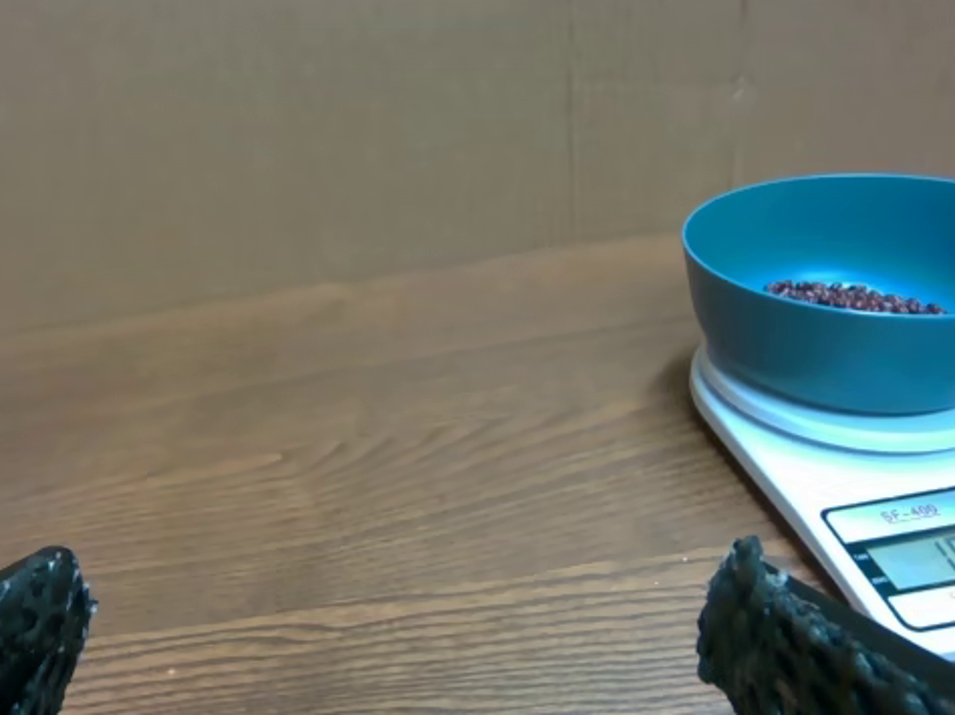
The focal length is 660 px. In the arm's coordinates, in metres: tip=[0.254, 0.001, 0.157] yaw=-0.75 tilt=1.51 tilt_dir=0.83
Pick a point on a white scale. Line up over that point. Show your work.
White scale: at (909, 494)
Spot straight below the gripper: below the picture
Error right in the picture ≈ 0.197 m
Error up in the picture ≈ 0.145 m
Picture right, in the arm's axes = (cos(yaw), sin(yaw)) = (cos(-0.75), sin(-0.75)) = (0.732, -0.682)
Picture up, in the arm's axes = (-sin(yaw), cos(yaw)) = (0.682, 0.732)
Move = error right × picture right + error up × picture up = 0.197 × (0.732, -0.682) + 0.145 × (0.682, 0.732) = (0.243, -0.028) m
Target = tip + move = (0.254, 0.001) + (0.243, -0.028) = (0.497, -0.027) m
Distance to move = √(0.243² + (-0.028)²) = 0.245 m
Lined up already (within 0.02 m)? 0.245 ≥ 0.02, so no
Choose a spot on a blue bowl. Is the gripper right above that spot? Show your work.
Blue bowl: at (939, 240)
Spot straight below the gripper: below the picture
Error right in the picture ≈ 0.278 m
Error up in the picture ≈ 0.270 m
Picture right, in the arm's axes = (cos(yaw), sin(yaw)) = (cos(-0.75), sin(-0.75)) = (0.732, -0.682)
Picture up, in the arm's axes = (-sin(yaw), cos(yaw)) = (0.682, 0.732)
Move = error right × picture right + error up × picture up = 0.278 × (0.732, -0.682) + 0.270 × (0.682, 0.732) = (0.388, 0.008) m
Target = tip + move = (0.254, 0.001) + (0.388, 0.008) = (0.642, 0.009) m
Distance to move = √(0.388² + 0.008²) = 0.388 m
Lined up (within 0.02 m)? 0.388 ≥ 0.02, so no
